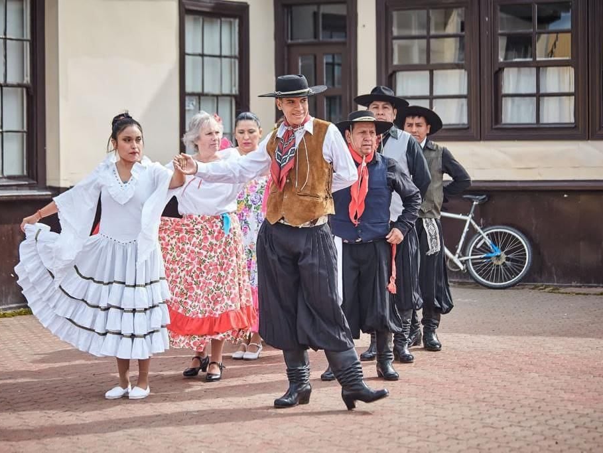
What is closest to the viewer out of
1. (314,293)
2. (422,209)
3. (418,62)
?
(314,293)

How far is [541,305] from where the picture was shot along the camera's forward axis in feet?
38.2

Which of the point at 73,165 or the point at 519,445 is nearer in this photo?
the point at 519,445

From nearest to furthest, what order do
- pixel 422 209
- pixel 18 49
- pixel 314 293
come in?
pixel 314 293, pixel 422 209, pixel 18 49

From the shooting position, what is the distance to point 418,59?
13.9 meters

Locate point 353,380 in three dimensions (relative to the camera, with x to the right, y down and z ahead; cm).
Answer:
(32, 95, 652)

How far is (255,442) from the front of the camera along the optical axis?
19.1ft

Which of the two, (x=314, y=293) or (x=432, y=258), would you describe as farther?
(x=432, y=258)

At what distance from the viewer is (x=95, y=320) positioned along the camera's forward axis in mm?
7056

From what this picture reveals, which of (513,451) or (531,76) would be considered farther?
(531,76)

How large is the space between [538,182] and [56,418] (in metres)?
8.18

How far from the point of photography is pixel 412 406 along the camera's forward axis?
6638mm

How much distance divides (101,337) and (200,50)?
7.14 metres

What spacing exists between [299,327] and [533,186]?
7.25 metres

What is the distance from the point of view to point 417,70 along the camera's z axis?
13902 mm

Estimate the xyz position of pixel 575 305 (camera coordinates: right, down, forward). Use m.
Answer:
(3.01, 0.86, 11.62)

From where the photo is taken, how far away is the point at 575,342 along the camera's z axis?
9138mm

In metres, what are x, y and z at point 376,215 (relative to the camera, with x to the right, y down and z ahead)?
(0.53, -0.08, 7.49)

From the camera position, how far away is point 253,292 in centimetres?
870

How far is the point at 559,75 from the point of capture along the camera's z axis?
529 inches

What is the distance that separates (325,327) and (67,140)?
621 centimetres

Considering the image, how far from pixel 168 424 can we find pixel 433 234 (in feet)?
10.7

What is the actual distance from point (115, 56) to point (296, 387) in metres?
6.77
